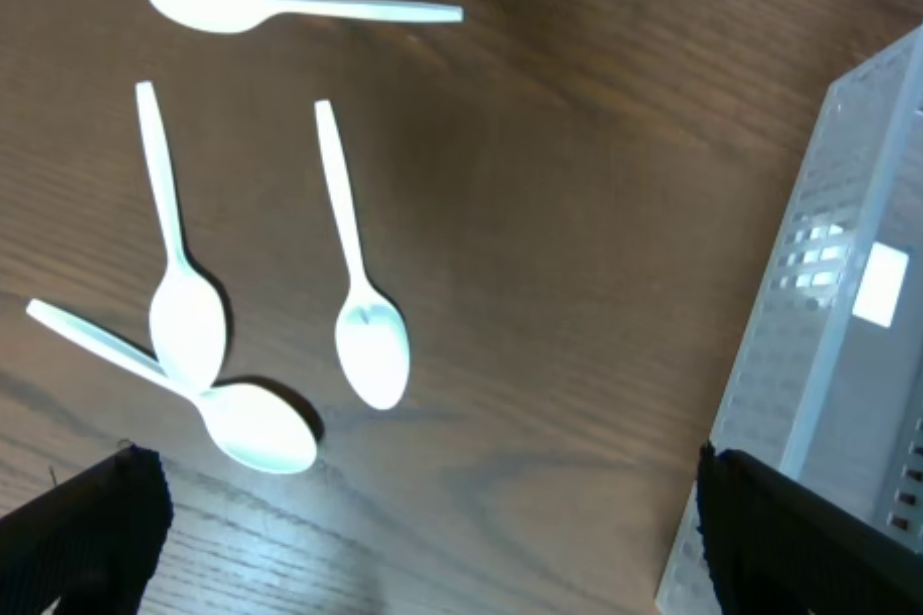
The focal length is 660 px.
Robot hand: nearer to the white spoon handle at pixel 146,99 or to the slim white plastic spoon at pixel 373,353? Tell me briefly.

The answer is the slim white plastic spoon.

